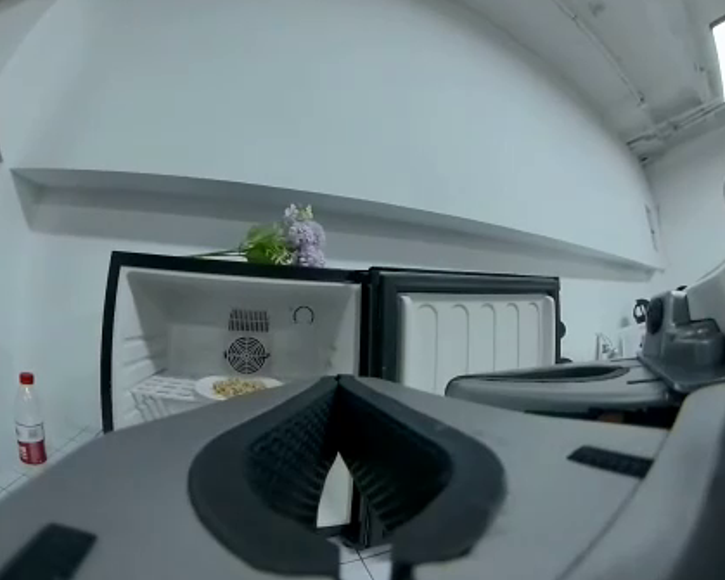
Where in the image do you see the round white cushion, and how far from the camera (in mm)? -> Not in this picture
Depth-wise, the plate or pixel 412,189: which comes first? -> The plate
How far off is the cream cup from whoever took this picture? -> Cream cup not visible
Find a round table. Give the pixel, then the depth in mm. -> Round table not visible
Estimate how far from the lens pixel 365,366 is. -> About 378 mm
